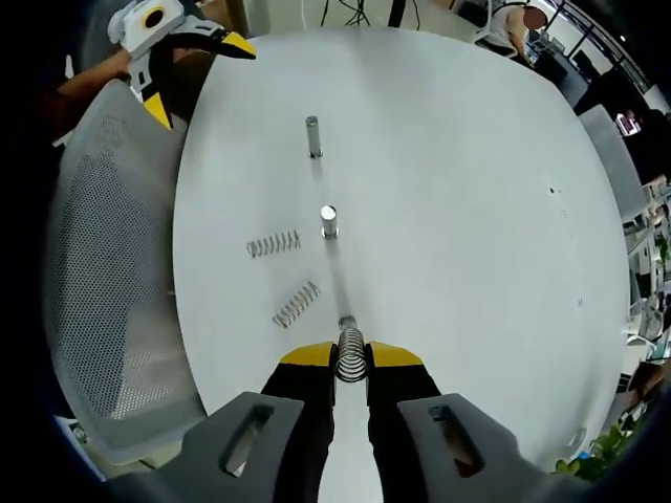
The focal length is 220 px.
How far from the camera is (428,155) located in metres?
0.243

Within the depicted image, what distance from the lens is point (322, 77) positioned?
268 millimetres

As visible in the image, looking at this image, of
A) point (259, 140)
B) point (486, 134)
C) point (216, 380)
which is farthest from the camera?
point (486, 134)

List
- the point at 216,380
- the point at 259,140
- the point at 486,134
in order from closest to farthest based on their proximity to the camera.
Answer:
the point at 216,380 < the point at 259,140 < the point at 486,134

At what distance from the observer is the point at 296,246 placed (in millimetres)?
212

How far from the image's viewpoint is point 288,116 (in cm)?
24.7

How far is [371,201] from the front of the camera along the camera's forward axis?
8.88 inches

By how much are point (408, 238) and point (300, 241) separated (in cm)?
10.8

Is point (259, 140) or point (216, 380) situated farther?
point (259, 140)

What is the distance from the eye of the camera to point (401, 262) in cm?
21.4

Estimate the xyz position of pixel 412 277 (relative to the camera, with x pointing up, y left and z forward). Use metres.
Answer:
(-0.029, -0.067, 0.211)

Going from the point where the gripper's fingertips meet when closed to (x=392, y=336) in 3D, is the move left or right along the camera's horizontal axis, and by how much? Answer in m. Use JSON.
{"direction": "right", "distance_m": 0.042}

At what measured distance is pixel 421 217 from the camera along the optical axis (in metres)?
0.225

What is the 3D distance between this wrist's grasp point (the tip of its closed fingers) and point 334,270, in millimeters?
94

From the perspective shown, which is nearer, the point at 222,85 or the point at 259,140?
the point at 259,140

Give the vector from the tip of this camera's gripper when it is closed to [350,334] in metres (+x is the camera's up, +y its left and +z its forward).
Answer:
(0.008, 0.000, 0.004)

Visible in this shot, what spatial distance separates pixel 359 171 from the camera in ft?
0.763

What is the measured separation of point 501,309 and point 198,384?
1.188ft

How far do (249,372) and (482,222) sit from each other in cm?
30.9

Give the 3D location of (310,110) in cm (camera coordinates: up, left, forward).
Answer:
(18.0, 4.4, 25.0)

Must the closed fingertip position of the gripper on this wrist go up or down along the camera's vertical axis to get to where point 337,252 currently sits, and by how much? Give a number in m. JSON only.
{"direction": "up", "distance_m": 0.058}

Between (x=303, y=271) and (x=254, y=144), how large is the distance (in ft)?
0.555

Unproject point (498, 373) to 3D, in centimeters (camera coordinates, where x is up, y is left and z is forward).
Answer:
(-15.5, -19.0, 19.1)

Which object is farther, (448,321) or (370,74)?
(370,74)

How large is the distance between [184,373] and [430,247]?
319mm

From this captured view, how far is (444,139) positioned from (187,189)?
0.339 m

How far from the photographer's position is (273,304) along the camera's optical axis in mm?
200
